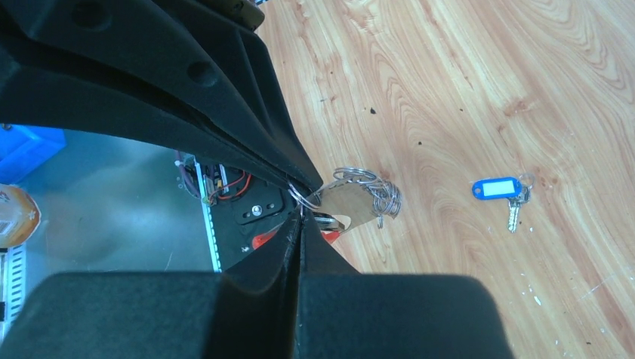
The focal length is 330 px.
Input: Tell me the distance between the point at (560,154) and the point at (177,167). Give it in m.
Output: 0.491 m
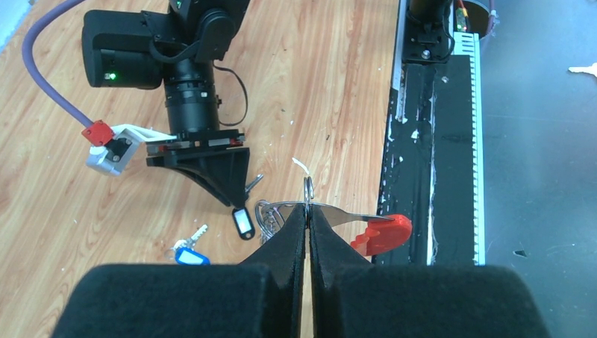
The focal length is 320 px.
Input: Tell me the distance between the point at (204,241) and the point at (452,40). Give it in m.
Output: 0.473 m
